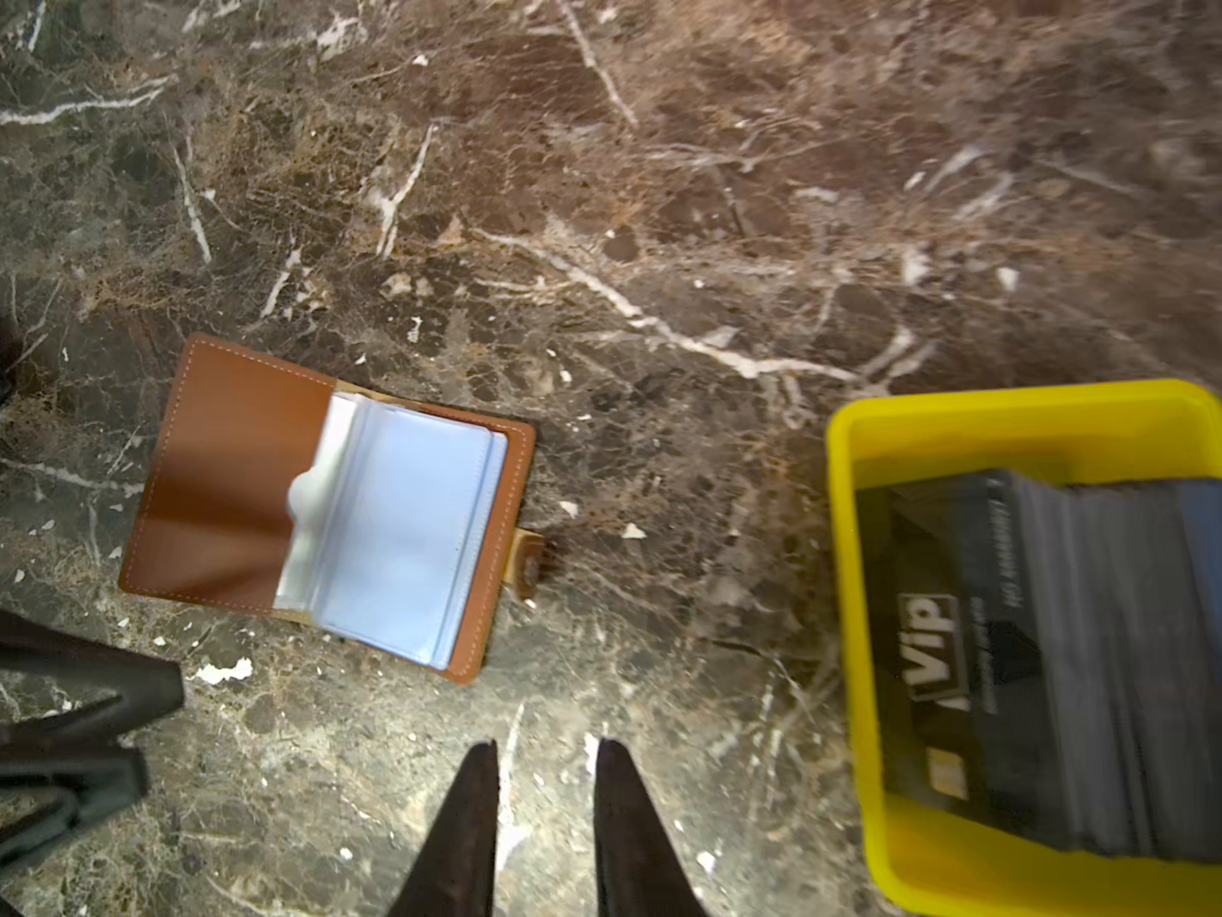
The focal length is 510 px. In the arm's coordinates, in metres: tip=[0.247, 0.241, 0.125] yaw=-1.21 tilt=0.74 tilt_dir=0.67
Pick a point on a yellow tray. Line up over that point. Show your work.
Yellow tray: pixel (1037, 422)
Where the gripper would land: (612, 680)
Error right in the image ≈ 0.132 m
Error up in the image ≈ 0.076 m
Image right, in the arm's axes = (cos(yaw), sin(yaw)) = (cos(-1.21), sin(-1.21)) = (0.353, -0.936)
Image up, in the arm's axes = (-sin(yaw), cos(yaw)) = (0.936, 0.353)
Move = error right × image right + error up × image up = 0.132 × (0.353, -0.936) + 0.076 × (0.936, 0.353) = (0.118, -0.097) m
New position = tip + move = (0.247, 0.241) + (0.118, -0.097) = (0.365, 0.144) m
Length of the move = √(0.118² + (-0.097)²) = 0.153 m
Lined up to begin with (within 0.02 m)? 0.153 ≥ 0.02, so no
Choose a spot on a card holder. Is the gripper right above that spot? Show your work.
Card holder: pixel (399, 525)
Where the gripper would land: (612, 680)
Error right in the image ≈ -0.090 m
Error up in the image ≈ 0.060 m
Image right, in the arm's axes = (cos(yaw), sin(yaw)) = (cos(-1.21), sin(-1.21)) = (0.353, -0.936)
Image up, in the arm's axes = (-sin(yaw), cos(yaw)) = (0.936, 0.353)
Move = error right × image right + error up × image up = -0.090 × (0.353, -0.936) + 0.060 × (0.936, 0.353) = (0.024, 0.105) m
New position = tip + move = (0.247, 0.241) + (0.024, 0.105) = (0.271, 0.346) m
Length of the move = √(0.024² + 0.105²) = 0.108 m
Lined up (within 0.02 m)? 0.108 ≥ 0.02, so no
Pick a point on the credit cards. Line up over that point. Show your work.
Credit cards: pixel (1083, 674)
Where the gripper would land: (612, 680)
Error right in the image ≈ 0.126 m
Error up in the image ≈ 0.011 m
Image right, in the arm's axes = (cos(yaw), sin(yaw)) = (cos(-1.21), sin(-1.21)) = (0.353, -0.936)
Image up, in the arm's axes = (-sin(yaw), cos(yaw)) = (0.936, 0.353)
Move = error right × image right + error up × image up = 0.126 × (0.353, -0.936) + 0.011 × (0.936, 0.353) = (0.055, -0.114) m
New position = tip + move = (0.247, 0.241) + (0.055, -0.114) = (0.302, 0.127) m
Length of the move = √(0.055² + (-0.114)²) = 0.127 m
Lined up to begin with (within 0.02 m)? 0.127 ≥ 0.02, so no
